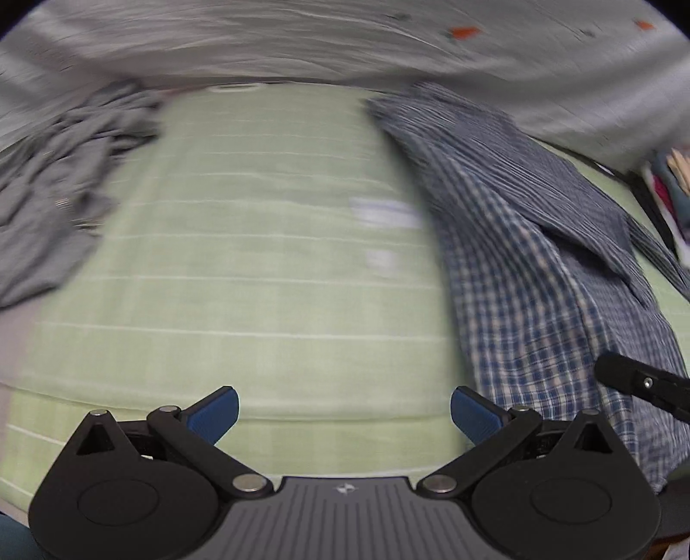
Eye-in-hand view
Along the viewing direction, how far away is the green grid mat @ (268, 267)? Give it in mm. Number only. 245
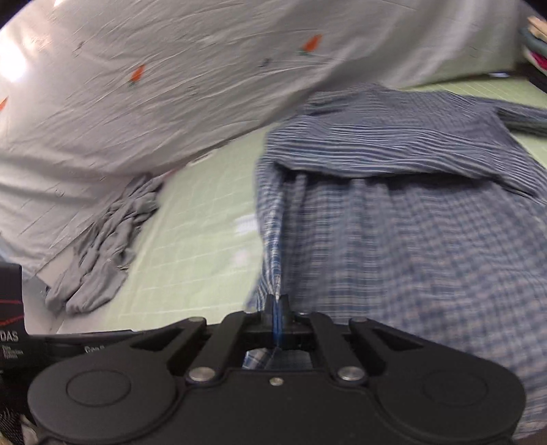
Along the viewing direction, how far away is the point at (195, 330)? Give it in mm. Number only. 81
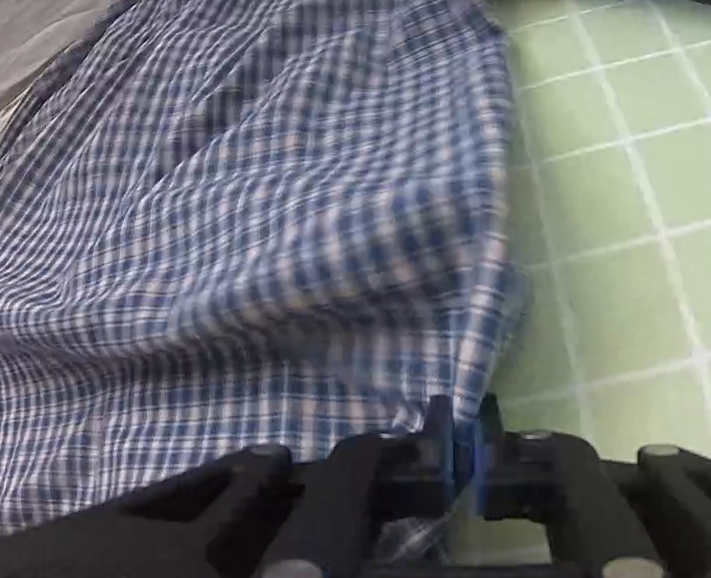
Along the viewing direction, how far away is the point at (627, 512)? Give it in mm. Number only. 65
